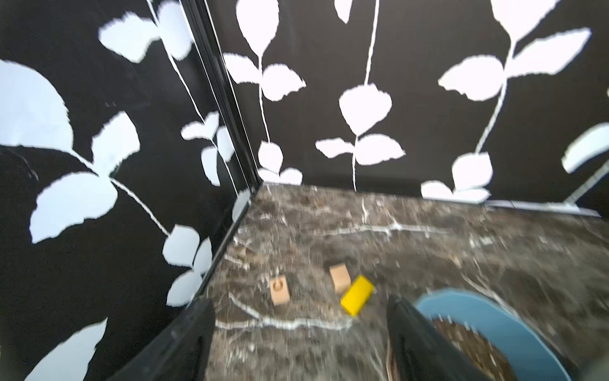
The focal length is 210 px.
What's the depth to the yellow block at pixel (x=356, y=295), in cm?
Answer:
36.1 centimetres.
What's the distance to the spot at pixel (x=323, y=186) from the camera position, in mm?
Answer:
603 millimetres.
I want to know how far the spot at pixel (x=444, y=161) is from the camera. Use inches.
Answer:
18.2 inches.
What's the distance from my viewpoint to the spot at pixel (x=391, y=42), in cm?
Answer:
35.3 centimetres.
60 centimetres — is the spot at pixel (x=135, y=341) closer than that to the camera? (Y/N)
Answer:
Y.
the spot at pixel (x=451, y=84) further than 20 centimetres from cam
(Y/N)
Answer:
Y.
